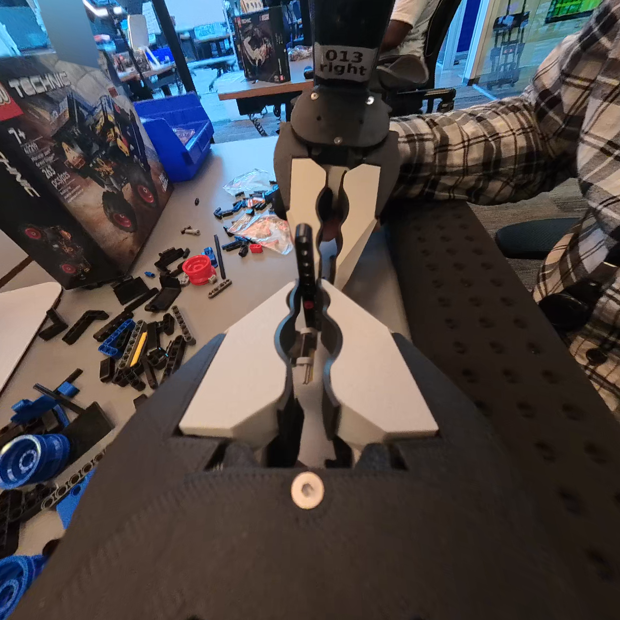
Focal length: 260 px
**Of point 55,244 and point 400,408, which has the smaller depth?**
Point 400,408 is nearer.

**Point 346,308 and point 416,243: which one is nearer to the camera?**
Point 346,308 is the nearer one.

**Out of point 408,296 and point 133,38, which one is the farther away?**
Point 133,38 is further away.

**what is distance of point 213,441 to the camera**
62 millimetres.

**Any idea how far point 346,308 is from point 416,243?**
About 194 millimetres.

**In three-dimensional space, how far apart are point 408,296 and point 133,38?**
Somewhere around 3618 millimetres.

